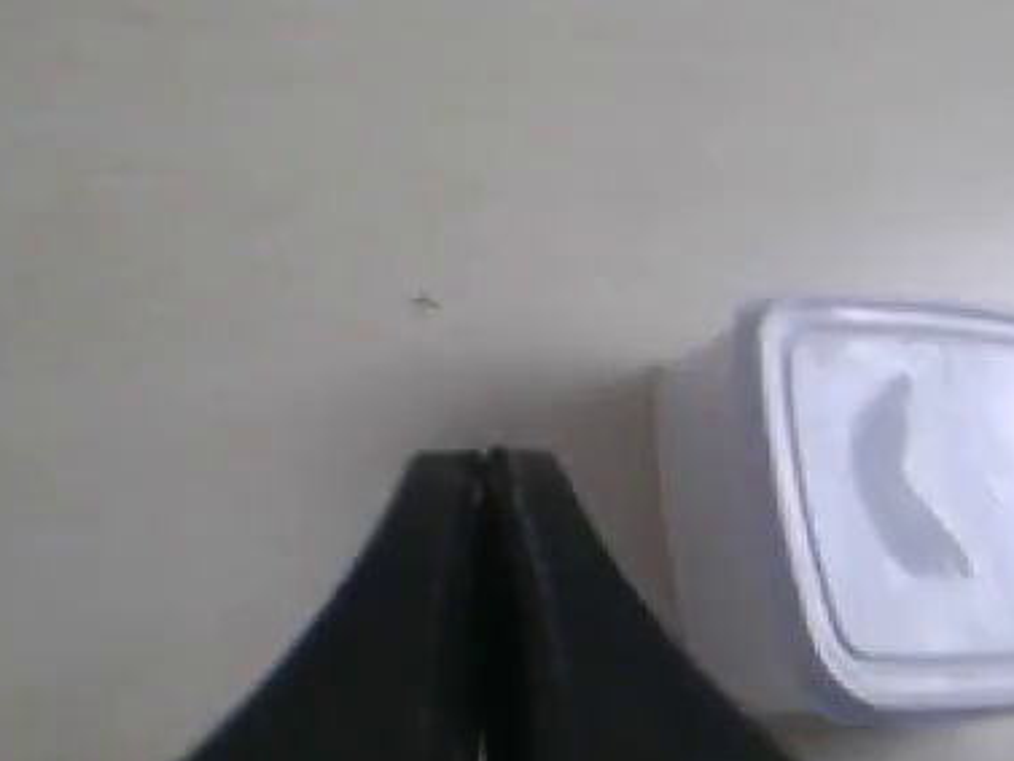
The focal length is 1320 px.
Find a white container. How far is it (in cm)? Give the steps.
Pixel: (958, 501)
Endpoints: (913, 304), (945, 717)
Span in the image = sqrt((945 - 913)^2 + (717 - 304)^2) = 414 px
Real span ≈ 12.4 cm
Distance = focal length * real span / span in the image = 1320 * 12.4 / 414 = 39.5 cm
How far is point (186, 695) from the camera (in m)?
0.351
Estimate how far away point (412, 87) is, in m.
0.475
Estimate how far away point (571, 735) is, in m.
0.073
